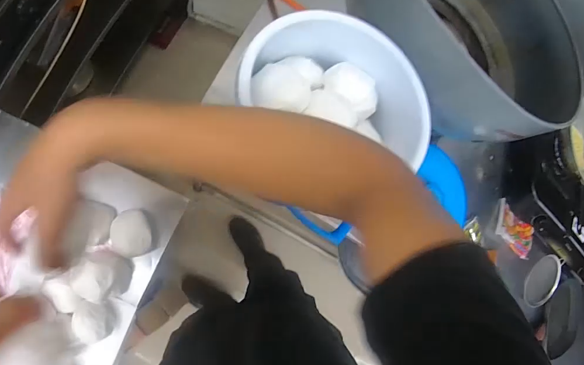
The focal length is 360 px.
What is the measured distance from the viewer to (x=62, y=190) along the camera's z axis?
0.713 ft

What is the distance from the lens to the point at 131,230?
59.3cm

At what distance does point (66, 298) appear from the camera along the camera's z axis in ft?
1.738

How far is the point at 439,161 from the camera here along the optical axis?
2.409 ft

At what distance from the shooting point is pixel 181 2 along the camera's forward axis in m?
1.506

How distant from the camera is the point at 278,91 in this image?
439 mm
